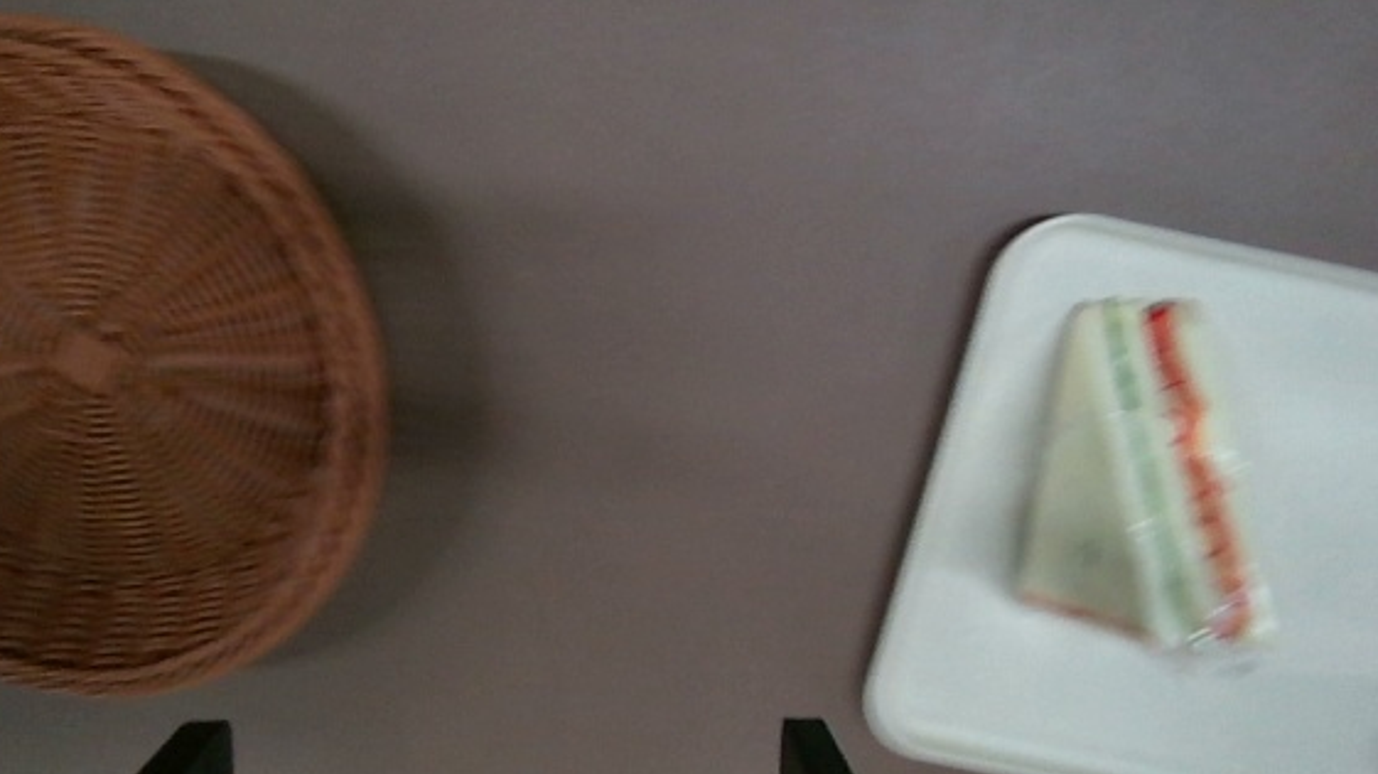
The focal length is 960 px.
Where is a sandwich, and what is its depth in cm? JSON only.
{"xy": [1145, 477], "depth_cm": 36.9}
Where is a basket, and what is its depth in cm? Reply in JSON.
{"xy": [79, 355], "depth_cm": 43.3}
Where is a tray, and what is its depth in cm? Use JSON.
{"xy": [1000, 664], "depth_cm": 44.5}
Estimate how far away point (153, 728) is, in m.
0.48
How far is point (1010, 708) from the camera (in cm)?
45.0
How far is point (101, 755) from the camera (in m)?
0.49
